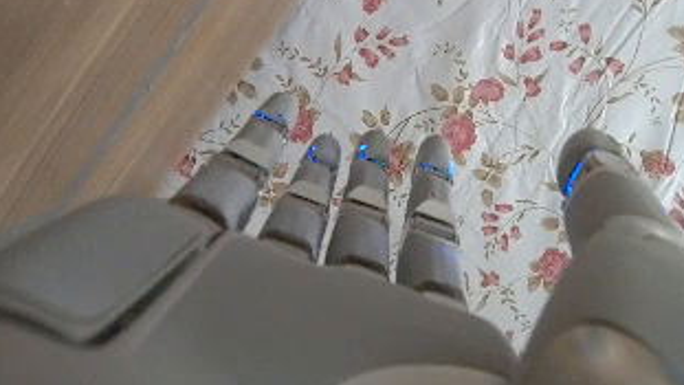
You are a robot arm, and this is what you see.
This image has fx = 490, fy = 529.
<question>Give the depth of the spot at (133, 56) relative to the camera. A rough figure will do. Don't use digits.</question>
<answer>Thirty-two centimetres</answer>
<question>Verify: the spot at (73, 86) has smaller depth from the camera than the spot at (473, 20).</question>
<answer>Yes</answer>
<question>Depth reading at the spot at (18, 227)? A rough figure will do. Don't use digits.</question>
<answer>Thirty-six centimetres</answer>
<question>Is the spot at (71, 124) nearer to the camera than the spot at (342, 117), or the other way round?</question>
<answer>The spot at (71, 124)</answer>
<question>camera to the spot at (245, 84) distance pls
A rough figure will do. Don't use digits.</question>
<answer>Sixty-four centimetres</answer>
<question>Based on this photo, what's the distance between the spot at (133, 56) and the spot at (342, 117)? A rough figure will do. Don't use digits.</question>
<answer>Thirty-five centimetres</answer>
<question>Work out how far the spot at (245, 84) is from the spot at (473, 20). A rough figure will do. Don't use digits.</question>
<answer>Thirty centimetres</answer>
